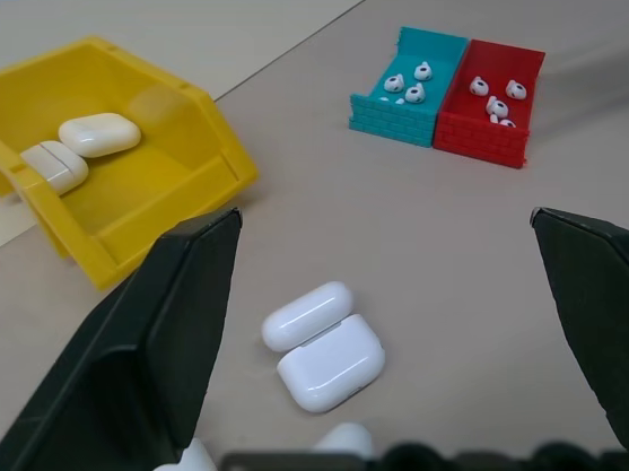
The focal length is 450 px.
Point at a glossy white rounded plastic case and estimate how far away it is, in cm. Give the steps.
Pixel: (338, 363)
Opposite edges: (290, 392), (377, 340)
Span in the image = sqrt((377 - 290)**2 + (392 - 340)**2) = 101 px
True span ~ 4.9 cm
Depth = focal length * true span / span in the image = 450 * 4.9 / 101 = 21.8 cm
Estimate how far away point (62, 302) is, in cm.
23.7
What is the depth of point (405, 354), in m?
0.224
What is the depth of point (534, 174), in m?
0.327
